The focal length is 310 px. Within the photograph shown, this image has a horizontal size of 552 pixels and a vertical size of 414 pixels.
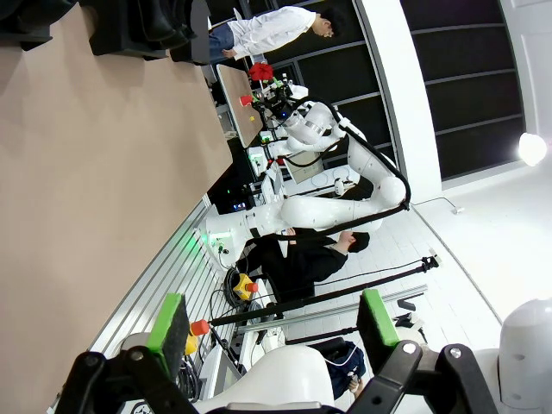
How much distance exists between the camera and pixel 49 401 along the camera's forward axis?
0.227 m

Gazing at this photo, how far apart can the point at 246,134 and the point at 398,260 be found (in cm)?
204.9

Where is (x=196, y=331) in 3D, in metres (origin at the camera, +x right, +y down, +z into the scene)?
(-0.188, 0.285, 0.692)

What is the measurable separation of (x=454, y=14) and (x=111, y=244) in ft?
14.387

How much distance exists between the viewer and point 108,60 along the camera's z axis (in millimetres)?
503

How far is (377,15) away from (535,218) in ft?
9.755

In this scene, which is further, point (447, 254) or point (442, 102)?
point (442, 102)

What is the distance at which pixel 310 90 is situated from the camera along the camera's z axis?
3886 millimetres

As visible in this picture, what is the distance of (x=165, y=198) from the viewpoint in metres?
0.631

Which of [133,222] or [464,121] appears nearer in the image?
[133,222]

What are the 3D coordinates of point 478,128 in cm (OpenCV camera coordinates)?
(270.0, -110.2, 345.4)

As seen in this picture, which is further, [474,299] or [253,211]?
[474,299]

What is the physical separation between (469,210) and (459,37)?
221.1 cm

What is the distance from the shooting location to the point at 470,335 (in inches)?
77.41

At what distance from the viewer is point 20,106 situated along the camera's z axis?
0.286 meters

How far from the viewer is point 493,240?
265.1cm

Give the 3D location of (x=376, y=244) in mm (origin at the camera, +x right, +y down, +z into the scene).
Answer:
(1154, 374, 3435)

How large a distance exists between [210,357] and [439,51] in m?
4.059

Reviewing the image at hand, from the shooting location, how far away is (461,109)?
3.411 m

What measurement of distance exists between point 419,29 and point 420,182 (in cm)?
197.2

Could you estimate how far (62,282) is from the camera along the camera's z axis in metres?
0.315

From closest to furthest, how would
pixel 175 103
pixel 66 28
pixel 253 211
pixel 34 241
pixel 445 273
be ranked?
pixel 34 241 → pixel 66 28 → pixel 175 103 → pixel 253 211 → pixel 445 273

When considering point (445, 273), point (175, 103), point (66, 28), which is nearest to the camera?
point (66, 28)
